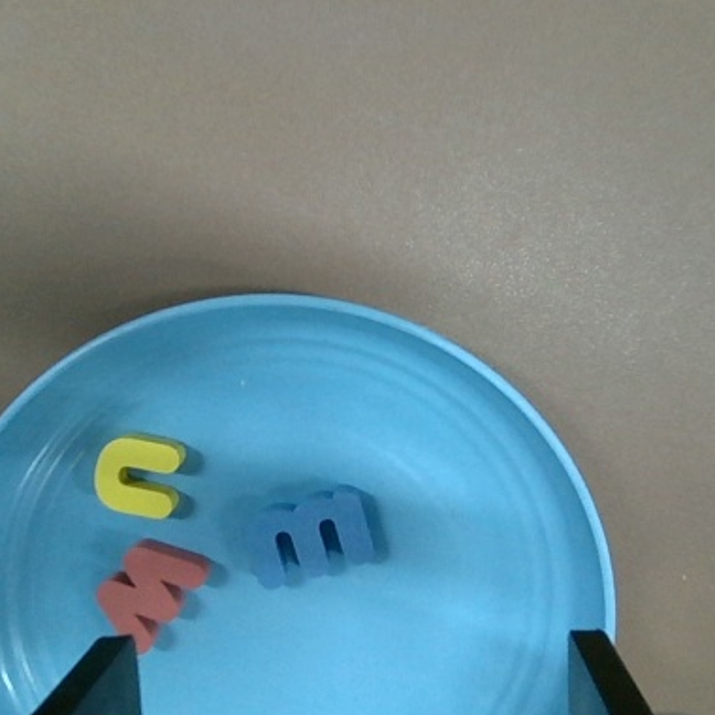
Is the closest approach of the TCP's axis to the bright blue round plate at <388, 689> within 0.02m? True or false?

false

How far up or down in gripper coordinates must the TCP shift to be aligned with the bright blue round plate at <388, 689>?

down 0.048m

